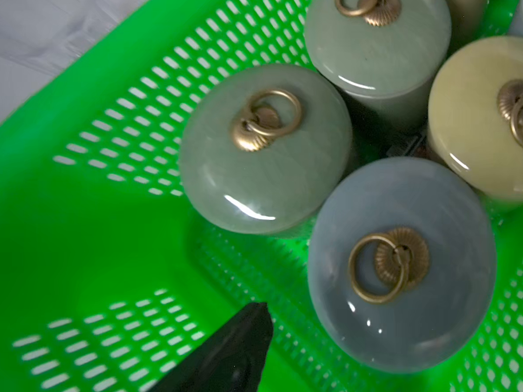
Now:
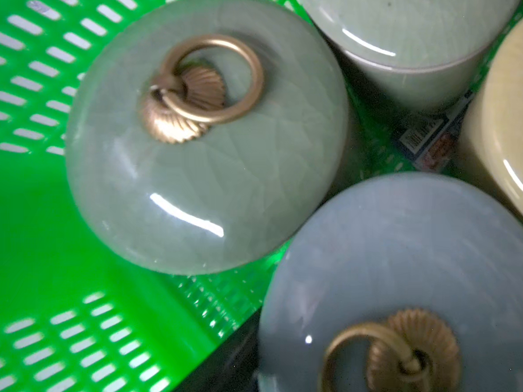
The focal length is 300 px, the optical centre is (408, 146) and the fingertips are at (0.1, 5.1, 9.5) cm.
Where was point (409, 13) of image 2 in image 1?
[378, 63]
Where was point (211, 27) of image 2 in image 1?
[267, 84]
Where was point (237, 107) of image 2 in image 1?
[287, 127]
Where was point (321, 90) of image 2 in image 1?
[334, 114]
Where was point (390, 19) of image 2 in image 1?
[368, 67]
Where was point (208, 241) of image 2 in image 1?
[275, 207]
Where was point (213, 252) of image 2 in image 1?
[279, 213]
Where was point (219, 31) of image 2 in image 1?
[272, 86]
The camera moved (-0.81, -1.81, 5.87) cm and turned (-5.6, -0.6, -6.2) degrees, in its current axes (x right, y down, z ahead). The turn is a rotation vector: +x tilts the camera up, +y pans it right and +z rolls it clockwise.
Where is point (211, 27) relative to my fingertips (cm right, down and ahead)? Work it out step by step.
Match in image 1: (267, 84)
Lens distortion: small
Without the rotation = (267, 84) rotated by (5.6, 0.6, 6.2) degrees = (276, 38)
Shift in x = 276 − 211 = 65 px
Pixels from centre = 276 − 408 = -132 px
Depth = (focal length × move right − pixels from centre × move ahead) ÷ shift = (300 × (-0.81) − (-132) × 5.87) ÷ 65 = (-243 − (-774.84)) ÷ 65 = 531.84 ÷ 65 = 8.2 cm
Right of the camera ≈ -5.4 cm
Down from the camera ≈ -3.0 cm
From the fingertips = (right, down, depth) − fingertips = (-5.4, -3.0, 8.2) − (0.1, 5.1, 9.5) = (-5.5, -8.1, -1.3) cm
Between the fingers? no
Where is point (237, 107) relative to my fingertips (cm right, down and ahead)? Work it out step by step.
Match in image 1: (287, 127)
Lens distortion: small
Without the rotation = (287, 127) rotated by (5.6, 0.6, 6.2) degrees = (293, 84)
Shift in x = 293 − 237 = 56 px
Pixels from centre = 293 − 408 = -115 px
Depth = (focal length × move right − pixels from centre × move ahead) ÷ shift = (300 × (-0.81) − (-115) × 5.87) ÷ 56 = (-243 − (-675.05)) ÷ 56 = 432.05 ÷ 56 = 7.7 cm
Right of the camera = (x − centre x) × depth ÷ focal length = (237 − 408) × 7.7 ÷ 300 = -4.4 cm
Down from the camera = (y − centre y) × depth ÷ focal length = (107 − 146) × 7.7 ÷ 300 = -1.0 cm
From the fingertips = (right, down, depth) − fingertips = (-4.4, -1.0, 7.7) − (0.1, 5.1, 9.5) = (-4.5, -6.1, -1.8) cm
Between the fingers? no
